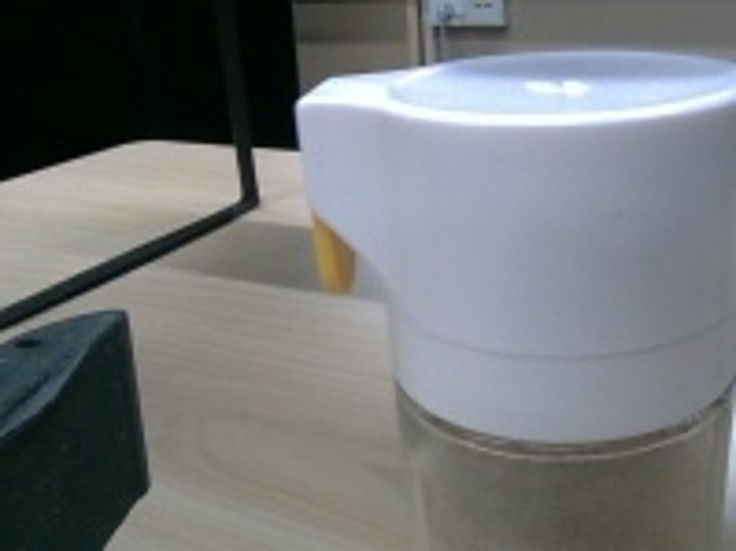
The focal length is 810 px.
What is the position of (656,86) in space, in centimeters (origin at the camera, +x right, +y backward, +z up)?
(4.1, -10.9, 2.6)

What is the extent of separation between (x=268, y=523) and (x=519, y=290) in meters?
0.15

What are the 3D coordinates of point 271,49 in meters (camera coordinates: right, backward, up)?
(-0.152, -1.333, 0.367)

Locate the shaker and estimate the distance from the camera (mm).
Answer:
[560,375], 111 mm

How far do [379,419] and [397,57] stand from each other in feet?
5.18

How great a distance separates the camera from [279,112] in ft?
4.38

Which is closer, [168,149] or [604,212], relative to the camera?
[604,212]

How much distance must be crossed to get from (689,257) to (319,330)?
0.798 ft

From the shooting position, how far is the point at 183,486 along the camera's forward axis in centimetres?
25.0

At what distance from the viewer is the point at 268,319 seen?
1.157ft

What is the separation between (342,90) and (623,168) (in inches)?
1.72

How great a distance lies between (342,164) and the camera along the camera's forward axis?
119mm

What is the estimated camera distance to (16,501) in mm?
70

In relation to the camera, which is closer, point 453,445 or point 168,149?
point 453,445

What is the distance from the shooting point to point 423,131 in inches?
4.15

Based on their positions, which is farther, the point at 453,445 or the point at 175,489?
the point at 175,489

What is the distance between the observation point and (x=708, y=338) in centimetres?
11.3

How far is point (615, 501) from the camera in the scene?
12.1 cm
